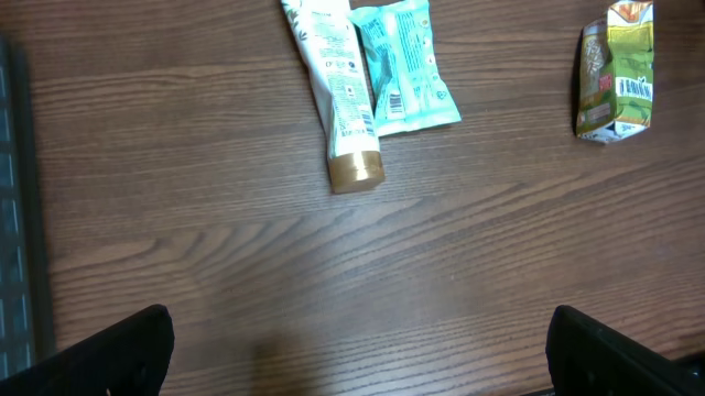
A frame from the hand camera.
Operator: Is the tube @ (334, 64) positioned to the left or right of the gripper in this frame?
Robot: For alignment with the tube @ (334, 64), the direction of travel is left.
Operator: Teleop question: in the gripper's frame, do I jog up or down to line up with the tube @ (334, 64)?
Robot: In the gripper's own frame, the vertical direction toward the tube @ (334, 64) is up.
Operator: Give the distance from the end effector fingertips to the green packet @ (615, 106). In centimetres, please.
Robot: Right now, the green packet @ (615, 106) is 36.2 cm from the gripper tips.
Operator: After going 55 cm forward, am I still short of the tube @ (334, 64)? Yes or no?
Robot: no
